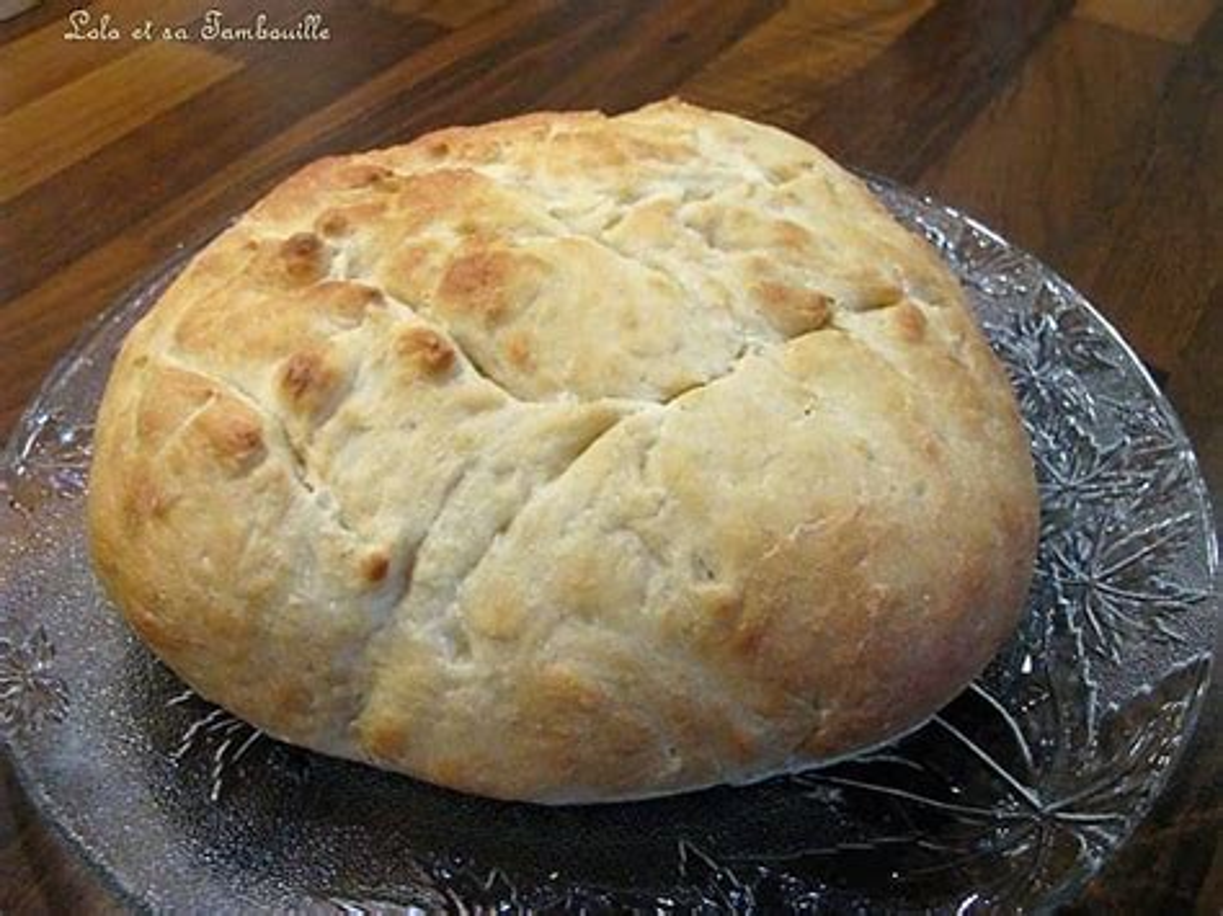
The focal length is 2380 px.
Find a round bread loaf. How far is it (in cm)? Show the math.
Location: (571, 465)
Opposite edges: (99, 458), (1028, 473)
Apparent size = √((1028 − 99)² + (473 − 458)²) = 929 px
Physical size ≈ 22.0 cm
Distance = focal length × physical size ÷ apparent size = 2380 × 22.0 ÷ 929 = 56.4 cm
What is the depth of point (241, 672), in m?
0.564
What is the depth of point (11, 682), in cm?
59.5
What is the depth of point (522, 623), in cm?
54.3
